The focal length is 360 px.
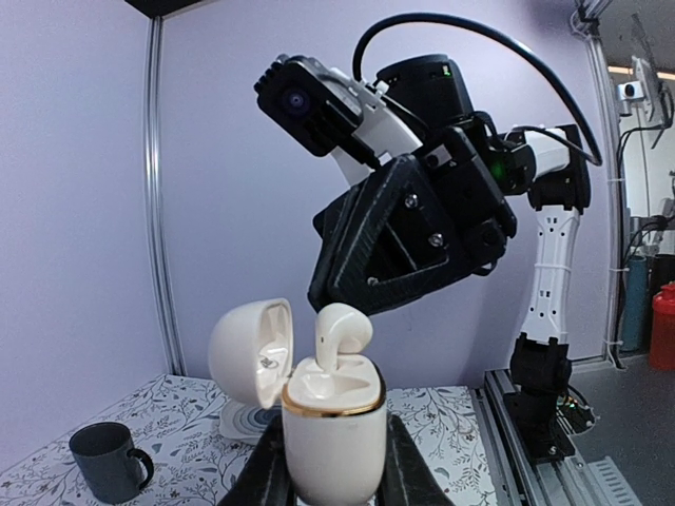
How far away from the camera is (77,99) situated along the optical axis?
554mm

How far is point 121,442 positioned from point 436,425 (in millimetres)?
474

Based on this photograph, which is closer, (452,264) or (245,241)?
(452,264)

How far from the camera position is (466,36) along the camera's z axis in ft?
2.03

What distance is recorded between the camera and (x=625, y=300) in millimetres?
587

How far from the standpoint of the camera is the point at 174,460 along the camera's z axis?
0.45 meters

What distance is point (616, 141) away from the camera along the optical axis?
1.821 feet

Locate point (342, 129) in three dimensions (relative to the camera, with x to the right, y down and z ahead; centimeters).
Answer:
(0.4, -6.0, 17.4)

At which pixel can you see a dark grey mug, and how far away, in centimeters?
[107, 460], 32.4 centimeters

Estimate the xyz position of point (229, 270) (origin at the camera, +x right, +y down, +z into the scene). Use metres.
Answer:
(-0.233, 0.048, 0.776)

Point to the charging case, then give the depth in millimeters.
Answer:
(332, 444), 61 millimeters

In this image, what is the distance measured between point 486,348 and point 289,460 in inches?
28.06

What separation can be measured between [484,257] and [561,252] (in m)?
0.36

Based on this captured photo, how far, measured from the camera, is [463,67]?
0.63 meters

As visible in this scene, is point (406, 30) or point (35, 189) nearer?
point (35, 189)

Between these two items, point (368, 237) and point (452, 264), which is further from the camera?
point (452, 264)

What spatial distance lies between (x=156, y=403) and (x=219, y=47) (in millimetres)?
802

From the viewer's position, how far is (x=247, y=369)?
0.07 meters

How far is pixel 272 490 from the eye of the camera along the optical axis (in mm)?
62
